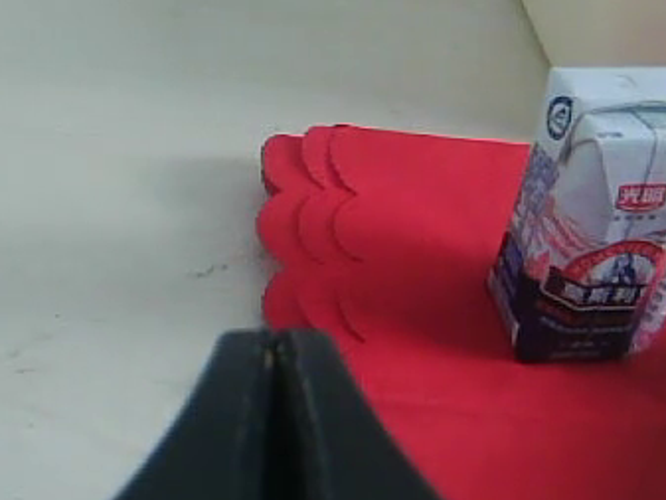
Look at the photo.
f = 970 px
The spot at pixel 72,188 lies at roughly 412 mm from the camera.
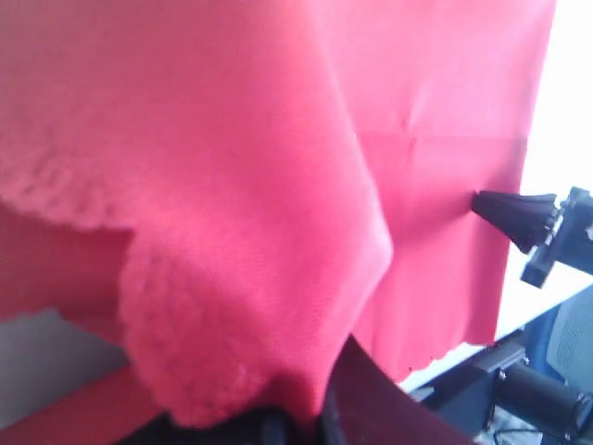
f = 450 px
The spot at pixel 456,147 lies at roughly 435 mm from the camera.
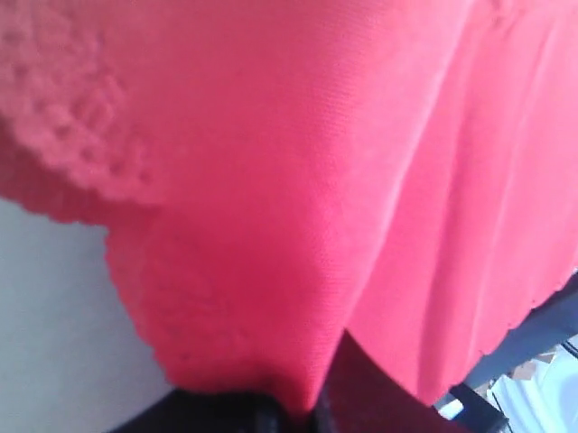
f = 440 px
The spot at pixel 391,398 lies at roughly 68 mm from the camera.
